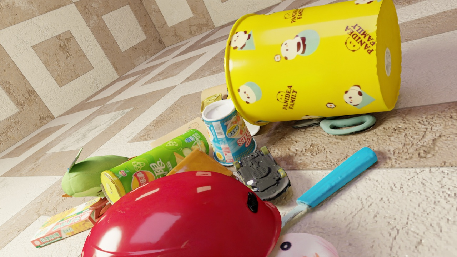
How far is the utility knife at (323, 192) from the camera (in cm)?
47.1
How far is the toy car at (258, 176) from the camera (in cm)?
55.3
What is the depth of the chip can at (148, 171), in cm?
64.3
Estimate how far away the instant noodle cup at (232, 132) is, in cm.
67.0
